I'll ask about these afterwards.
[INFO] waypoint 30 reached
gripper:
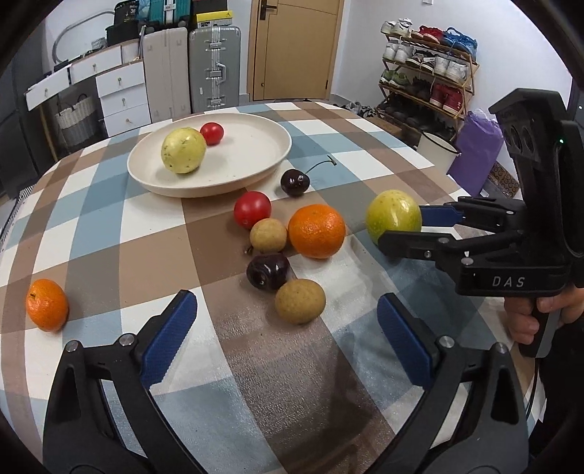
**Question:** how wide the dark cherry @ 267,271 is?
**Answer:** 3.2 cm

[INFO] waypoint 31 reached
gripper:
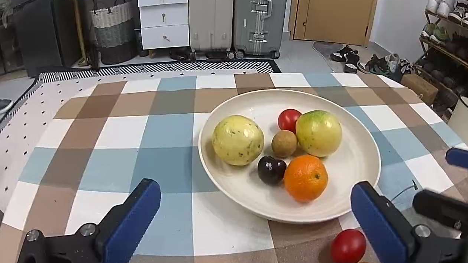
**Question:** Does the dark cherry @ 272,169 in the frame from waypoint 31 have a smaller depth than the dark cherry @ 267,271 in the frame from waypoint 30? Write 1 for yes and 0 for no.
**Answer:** 0

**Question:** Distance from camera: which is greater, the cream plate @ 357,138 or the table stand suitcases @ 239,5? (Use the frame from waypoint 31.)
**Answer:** the table stand suitcases

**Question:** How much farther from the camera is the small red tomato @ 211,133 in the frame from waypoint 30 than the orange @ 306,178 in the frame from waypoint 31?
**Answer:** 8.5 cm

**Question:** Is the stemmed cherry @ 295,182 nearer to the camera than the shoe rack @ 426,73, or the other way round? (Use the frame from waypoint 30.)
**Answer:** the stemmed cherry

